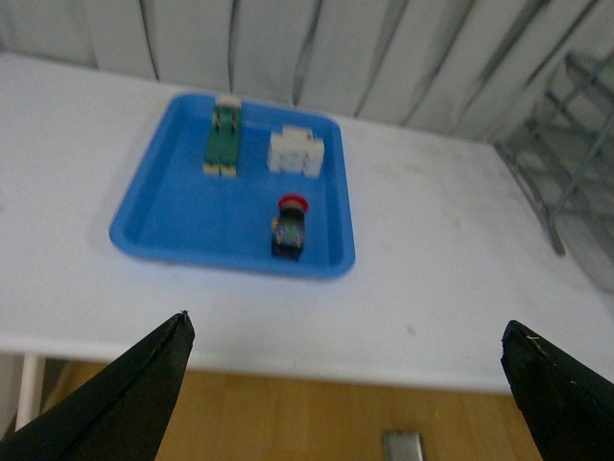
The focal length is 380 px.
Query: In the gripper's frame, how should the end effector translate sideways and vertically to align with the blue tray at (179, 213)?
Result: Left by 0.163 metres; down by 0.141 metres.
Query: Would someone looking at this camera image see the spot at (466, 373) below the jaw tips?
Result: Yes.
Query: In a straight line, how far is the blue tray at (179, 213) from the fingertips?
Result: About 0.404 metres.
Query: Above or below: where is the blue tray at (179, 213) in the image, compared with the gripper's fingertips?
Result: Above.
